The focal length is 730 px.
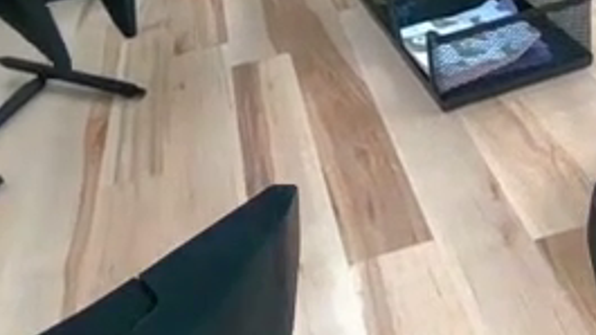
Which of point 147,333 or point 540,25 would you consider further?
point 540,25

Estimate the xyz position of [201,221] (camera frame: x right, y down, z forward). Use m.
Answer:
(-0.051, 0.028, 0.410)

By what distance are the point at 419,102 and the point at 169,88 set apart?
7.35 inches

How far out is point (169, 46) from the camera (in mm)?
591

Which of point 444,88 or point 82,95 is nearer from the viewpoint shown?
point 444,88

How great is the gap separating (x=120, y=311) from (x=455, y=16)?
477 mm

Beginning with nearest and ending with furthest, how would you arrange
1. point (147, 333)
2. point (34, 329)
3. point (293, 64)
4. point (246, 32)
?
point (147, 333), point (34, 329), point (293, 64), point (246, 32)

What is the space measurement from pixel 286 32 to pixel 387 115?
15.3 cm

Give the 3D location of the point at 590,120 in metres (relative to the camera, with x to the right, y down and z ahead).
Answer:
(0.169, -0.027, 0.403)

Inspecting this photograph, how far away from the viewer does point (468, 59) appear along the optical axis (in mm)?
436

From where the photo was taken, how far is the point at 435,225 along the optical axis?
14.39 inches

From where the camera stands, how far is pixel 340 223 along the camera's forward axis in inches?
15.08

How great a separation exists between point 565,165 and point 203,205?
20.0cm

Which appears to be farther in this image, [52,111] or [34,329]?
[52,111]

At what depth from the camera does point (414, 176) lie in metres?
0.40

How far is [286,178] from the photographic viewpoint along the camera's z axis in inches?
16.61

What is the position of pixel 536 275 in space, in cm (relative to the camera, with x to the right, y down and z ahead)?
(10.9, 4.9, 32.7)

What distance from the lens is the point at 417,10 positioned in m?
0.51

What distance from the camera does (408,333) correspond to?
0.32 metres

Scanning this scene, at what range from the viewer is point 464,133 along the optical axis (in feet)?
1.38

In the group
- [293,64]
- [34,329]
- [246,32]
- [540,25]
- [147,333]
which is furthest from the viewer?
[246,32]

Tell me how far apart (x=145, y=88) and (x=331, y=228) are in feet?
0.73

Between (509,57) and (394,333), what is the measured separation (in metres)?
0.20
